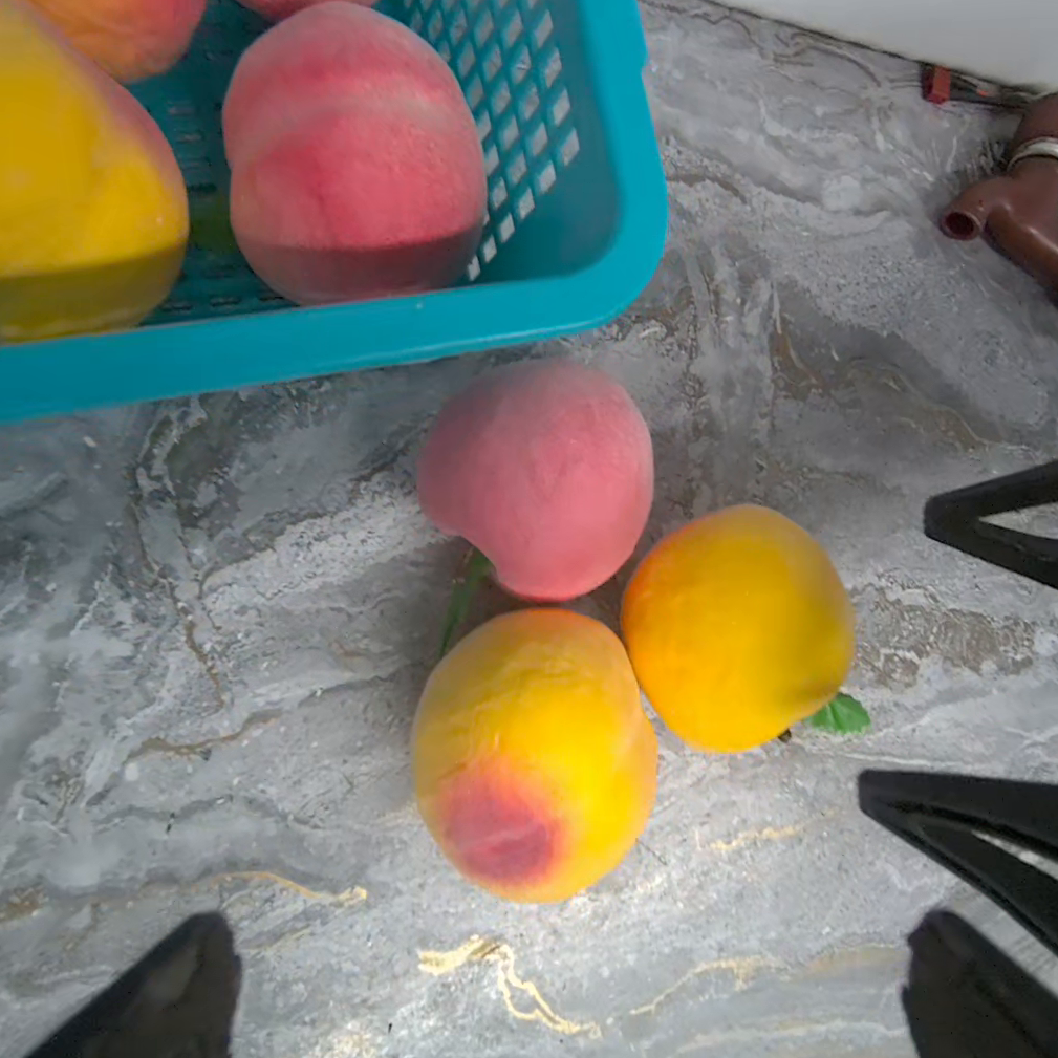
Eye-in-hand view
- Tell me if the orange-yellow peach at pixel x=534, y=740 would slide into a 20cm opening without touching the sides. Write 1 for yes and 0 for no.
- 1
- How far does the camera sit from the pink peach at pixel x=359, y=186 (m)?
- 0.189m
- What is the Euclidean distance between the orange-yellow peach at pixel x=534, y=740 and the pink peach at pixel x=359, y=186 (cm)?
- 14.8cm
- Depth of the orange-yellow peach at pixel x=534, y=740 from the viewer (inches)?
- 7.6in
